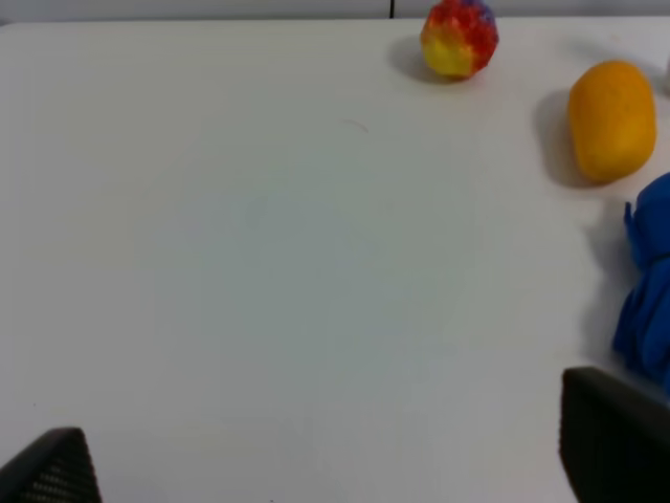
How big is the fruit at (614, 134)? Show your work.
Physical size ~ 9.8 cm
Opposite edges: (604, 61), (621, 178)
Size in pixels = sqrt((621 - 604)**2 + (178 - 61)**2) = 118 px
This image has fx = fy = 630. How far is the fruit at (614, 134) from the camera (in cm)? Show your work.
Distance from the camera = focal length * physical size / size in pixels = 630 * 9.8 / 118 = 52.3 cm
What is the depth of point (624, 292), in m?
0.45
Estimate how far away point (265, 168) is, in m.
0.53
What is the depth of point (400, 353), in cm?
42.0
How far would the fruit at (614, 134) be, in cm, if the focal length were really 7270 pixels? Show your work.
Distance from the camera = focal length * physical size / size in pixels = 7270 * 9.8 / 118 = 603.8 cm
